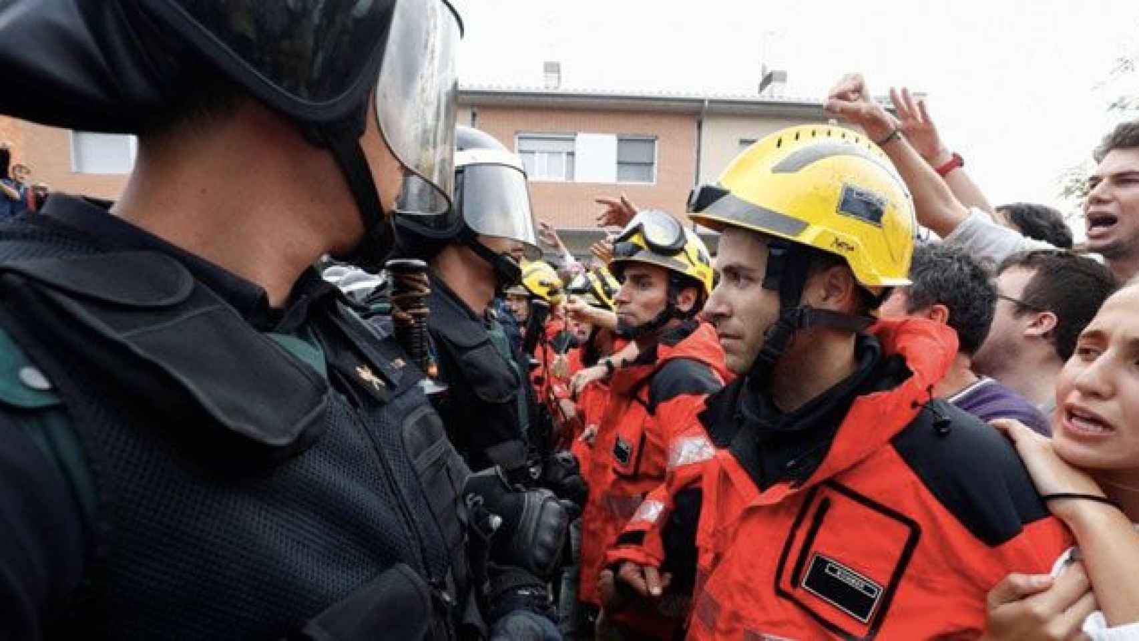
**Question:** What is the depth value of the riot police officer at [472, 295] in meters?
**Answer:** Approximately 1.81 m.

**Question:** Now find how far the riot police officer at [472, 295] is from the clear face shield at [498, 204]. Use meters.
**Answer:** My estimate is 0.22 m.

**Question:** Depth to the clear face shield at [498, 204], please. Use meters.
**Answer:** Somewhere near 1.80 m.

